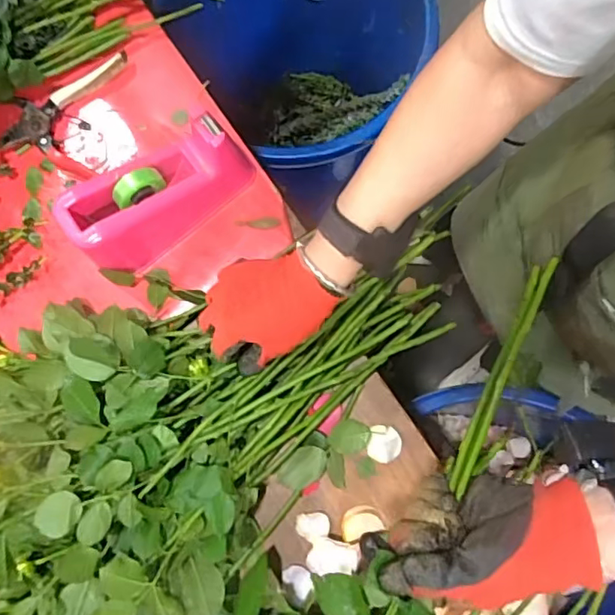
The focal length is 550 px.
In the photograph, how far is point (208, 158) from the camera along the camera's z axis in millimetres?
568

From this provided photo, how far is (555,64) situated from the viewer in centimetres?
32.8

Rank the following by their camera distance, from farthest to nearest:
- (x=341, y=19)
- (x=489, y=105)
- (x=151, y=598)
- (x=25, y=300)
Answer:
(x=341, y=19) → (x=25, y=300) → (x=151, y=598) → (x=489, y=105)

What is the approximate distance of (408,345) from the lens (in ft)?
1.91

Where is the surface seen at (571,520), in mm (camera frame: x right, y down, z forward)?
(170, 137, 359)

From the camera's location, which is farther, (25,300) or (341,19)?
(341,19)

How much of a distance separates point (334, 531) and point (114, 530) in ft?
0.74

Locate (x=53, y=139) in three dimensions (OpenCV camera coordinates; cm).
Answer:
(-30.5, -20.3, 64.7)

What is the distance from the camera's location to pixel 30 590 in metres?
0.49

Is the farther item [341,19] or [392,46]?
[341,19]

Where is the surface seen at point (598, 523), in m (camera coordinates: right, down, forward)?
(0.188, 0.140, 0.360)

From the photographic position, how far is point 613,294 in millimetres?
450

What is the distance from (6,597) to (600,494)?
0.50 metres

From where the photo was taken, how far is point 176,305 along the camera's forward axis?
605 mm

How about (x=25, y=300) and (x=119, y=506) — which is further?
(x=25, y=300)

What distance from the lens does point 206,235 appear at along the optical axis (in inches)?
24.66

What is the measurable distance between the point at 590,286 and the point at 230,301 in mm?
313

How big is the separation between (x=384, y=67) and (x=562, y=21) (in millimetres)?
950

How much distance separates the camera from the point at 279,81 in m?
1.36

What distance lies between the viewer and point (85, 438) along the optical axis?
1.694 ft

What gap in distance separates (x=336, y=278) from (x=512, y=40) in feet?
0.71

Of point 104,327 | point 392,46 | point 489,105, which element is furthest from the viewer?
point 392,46

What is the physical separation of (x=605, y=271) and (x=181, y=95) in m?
0.51
